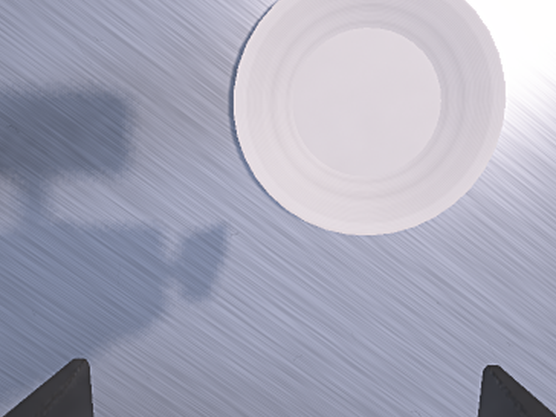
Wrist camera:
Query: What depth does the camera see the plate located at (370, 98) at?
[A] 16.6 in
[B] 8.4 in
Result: A
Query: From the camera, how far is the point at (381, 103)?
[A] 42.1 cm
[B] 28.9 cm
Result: A
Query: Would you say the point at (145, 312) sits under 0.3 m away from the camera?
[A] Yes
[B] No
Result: B
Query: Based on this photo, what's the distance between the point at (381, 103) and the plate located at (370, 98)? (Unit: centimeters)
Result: 0.8 cm
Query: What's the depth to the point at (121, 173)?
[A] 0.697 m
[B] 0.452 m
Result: B
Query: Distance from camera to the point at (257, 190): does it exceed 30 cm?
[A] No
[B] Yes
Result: B
